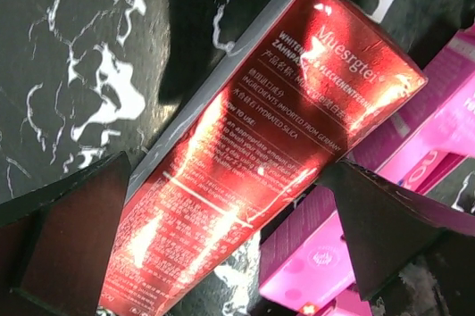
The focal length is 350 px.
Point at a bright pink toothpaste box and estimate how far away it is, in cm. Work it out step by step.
Location: (304, 253)
Edges: (278, 227), (345, 288)
Apparent size = √((345 − 278)² + (288 − 227)²) = 91 px
Physical size ≈ 4.6 cm
Depth = focal length × physical size / apparent size = 350 × 4.6 / 91 = 17.7 cm
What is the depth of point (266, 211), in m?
0.151
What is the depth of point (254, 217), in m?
0.153
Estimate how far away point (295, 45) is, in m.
0.118
